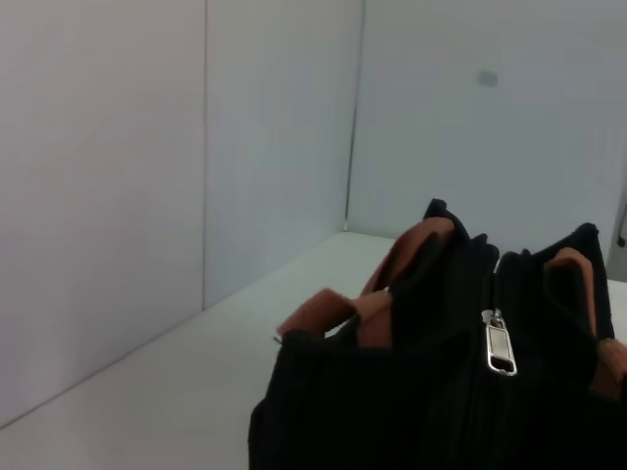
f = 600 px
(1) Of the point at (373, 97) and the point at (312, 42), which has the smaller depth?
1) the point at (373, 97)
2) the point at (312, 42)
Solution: 2
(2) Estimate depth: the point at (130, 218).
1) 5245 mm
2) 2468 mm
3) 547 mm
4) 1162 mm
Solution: 3
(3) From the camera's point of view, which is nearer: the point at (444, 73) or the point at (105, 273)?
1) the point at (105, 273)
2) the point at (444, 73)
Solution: 1
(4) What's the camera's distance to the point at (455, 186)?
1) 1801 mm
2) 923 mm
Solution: 2
